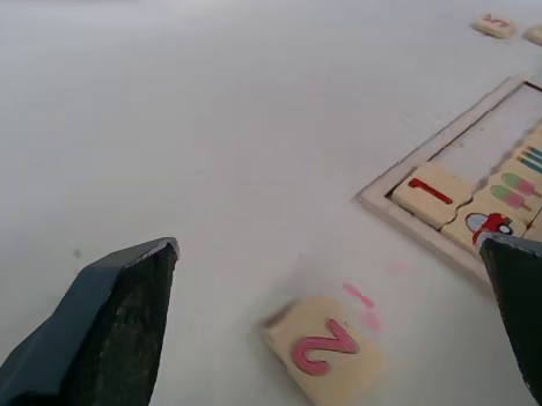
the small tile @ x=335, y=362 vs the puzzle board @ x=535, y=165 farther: The puzzle board
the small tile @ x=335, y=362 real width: 36 millimeters
